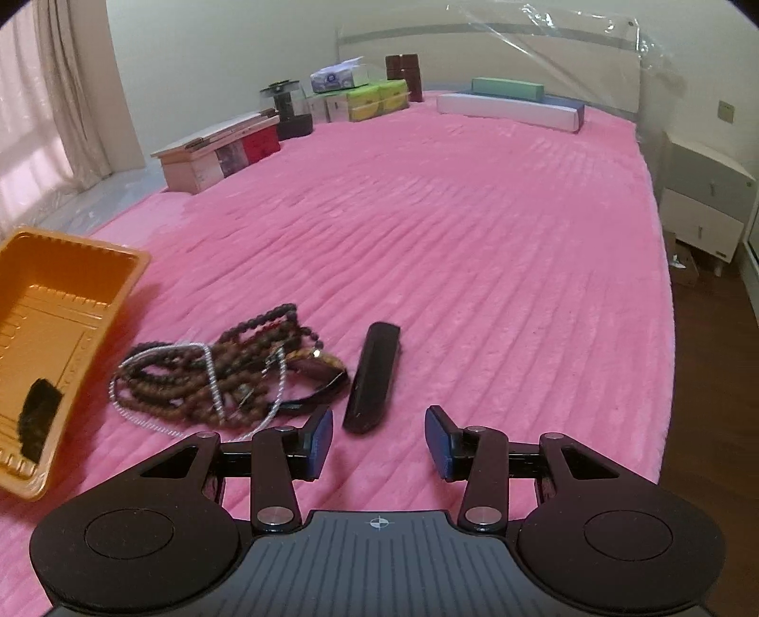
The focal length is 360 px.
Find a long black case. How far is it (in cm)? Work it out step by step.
Pixel: (373, 378)
Edges: (355, 374), (393, 384)
Size in pixels = sqrt((393 - 355)^2 + (384 - 374)^2) = 39 px
Real size ≈ 2.3 cm
Distance from the camera = focal length * real size / size in pixels = 360 * 2.3 / 39 = 21.2 cm
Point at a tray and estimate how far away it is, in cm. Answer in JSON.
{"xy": [95, 280], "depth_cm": 29.7}
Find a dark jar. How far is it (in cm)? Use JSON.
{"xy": [285, 102], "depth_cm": 72.2}
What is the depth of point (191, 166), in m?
0.541
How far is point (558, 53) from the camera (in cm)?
103.9
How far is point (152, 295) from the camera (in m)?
0.320
